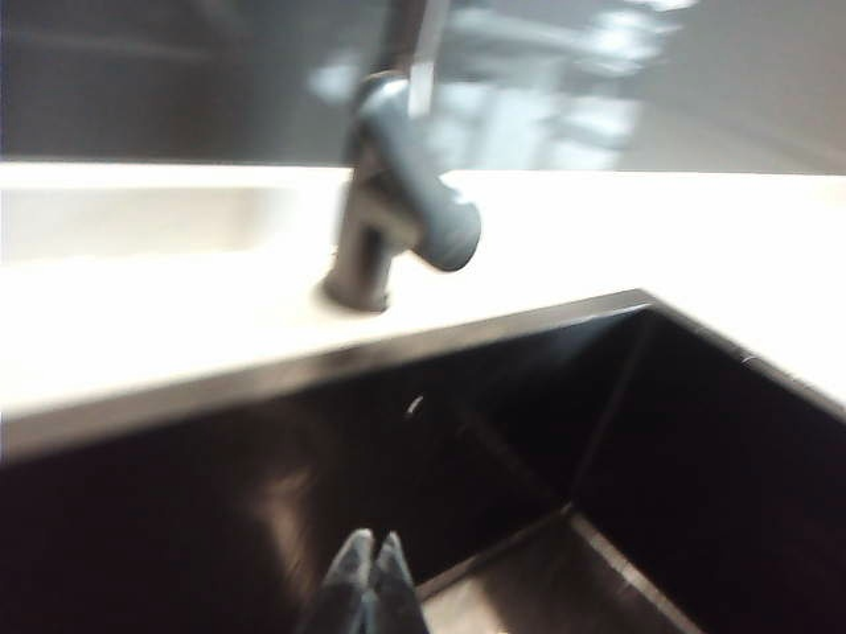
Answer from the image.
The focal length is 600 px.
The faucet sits 297 millimeters from the camera.
